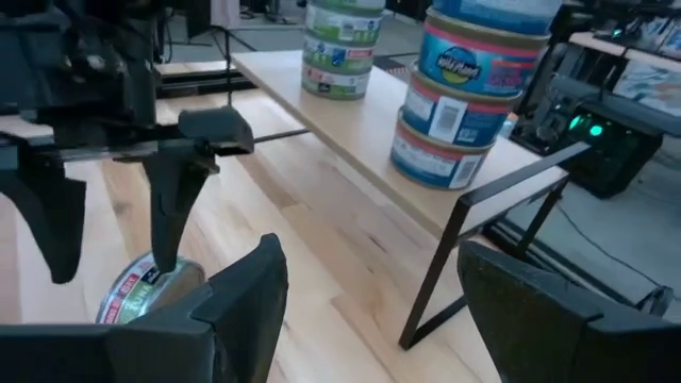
How far away is the green-labelled tuna tin near 145,290 from the hand's fingertips?
Estimated at 21.3 cm.

